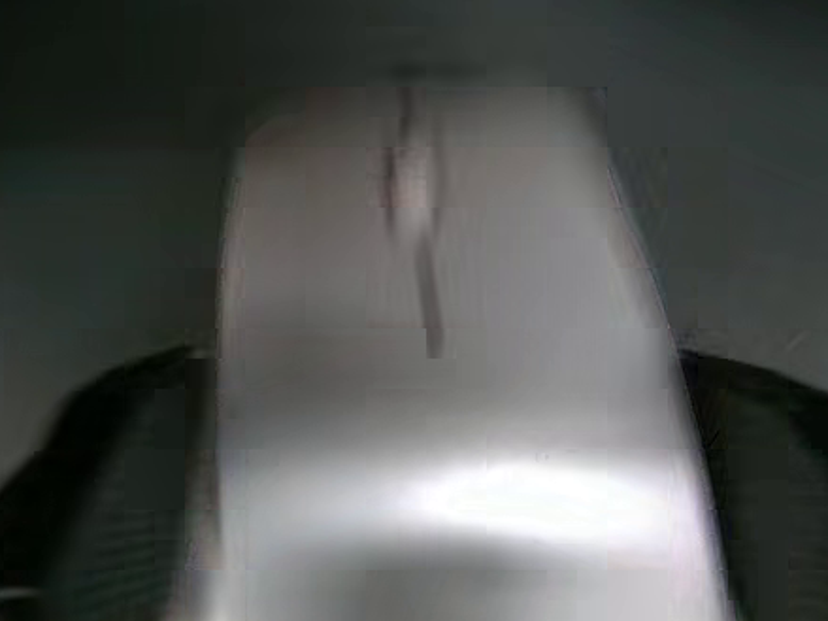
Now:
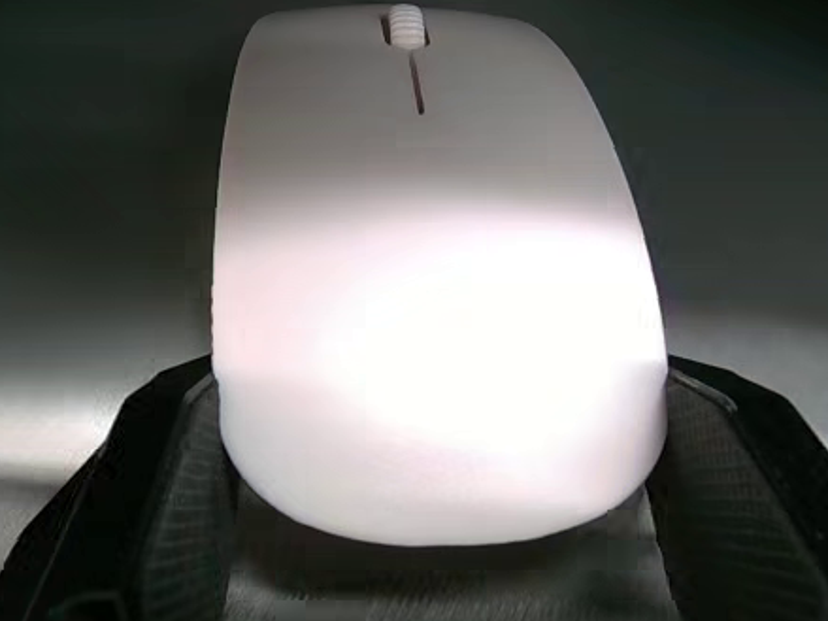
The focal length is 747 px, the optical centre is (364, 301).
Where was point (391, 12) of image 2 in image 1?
[400, 160]
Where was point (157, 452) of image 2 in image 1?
on the gripper
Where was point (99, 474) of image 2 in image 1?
on the gripper
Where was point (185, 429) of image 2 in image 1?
on the gripper
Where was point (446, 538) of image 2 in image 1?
out of view
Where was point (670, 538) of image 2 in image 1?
on the gripper
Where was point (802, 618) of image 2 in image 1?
on the gripper
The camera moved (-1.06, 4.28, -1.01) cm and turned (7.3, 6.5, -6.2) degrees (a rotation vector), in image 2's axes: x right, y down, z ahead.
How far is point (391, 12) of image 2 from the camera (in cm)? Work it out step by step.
Match in image 1: (400, 160)
Lens distortion: small
Without the rotation = (400, 160) rotated by (-7.3, -6.5, 6.2) degrees = (325, 257)
Shift in y = 257 - 12 = 245 px
Pixels from centre = 257 - 301 = -44 px
Depth = (focal length * move down - pixels from centre * move ahead) / shift = (747 * 4.28 - (-44) * (-1.01)) / 245 = (3197.16 - 44.44) / 245 = 3152.72 / 245 = 12.9 cm
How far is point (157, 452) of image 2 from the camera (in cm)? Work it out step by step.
Match in image 1: it moves with the camera, so can't triangulate
Estimated depth ~ 7.4 cm
